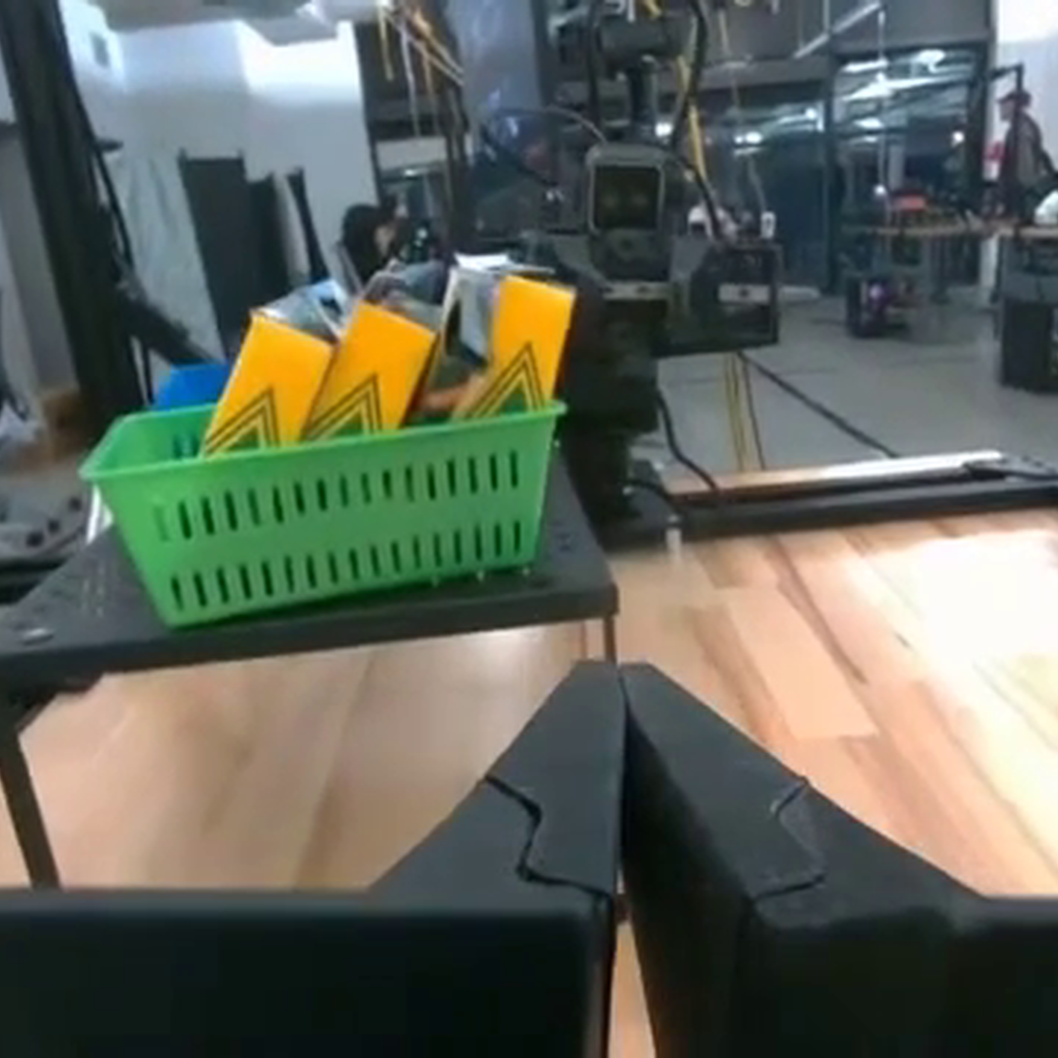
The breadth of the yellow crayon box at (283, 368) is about 25 millimetres.
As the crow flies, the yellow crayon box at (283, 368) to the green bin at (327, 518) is 49 millimetres.
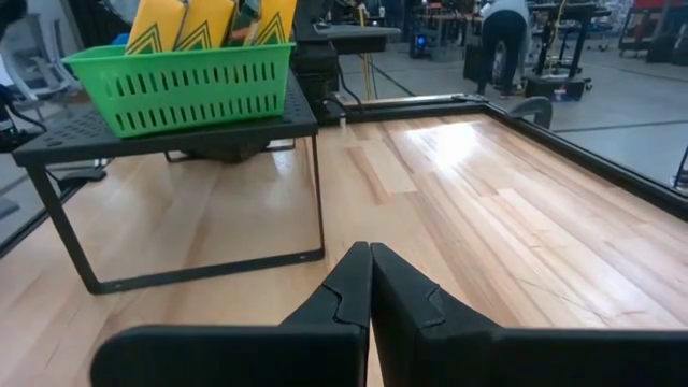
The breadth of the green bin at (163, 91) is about 54 millimetres.
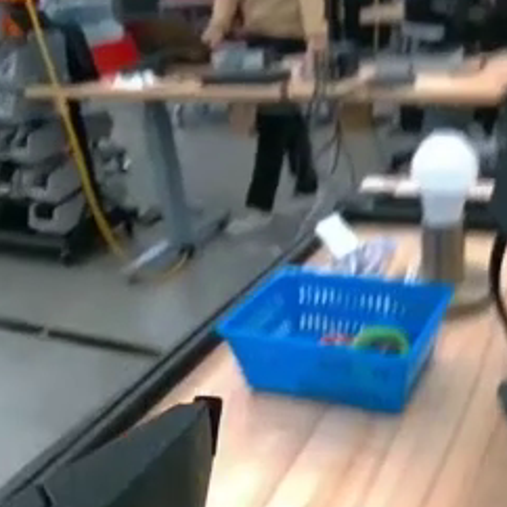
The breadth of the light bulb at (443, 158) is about 53 millimetres.
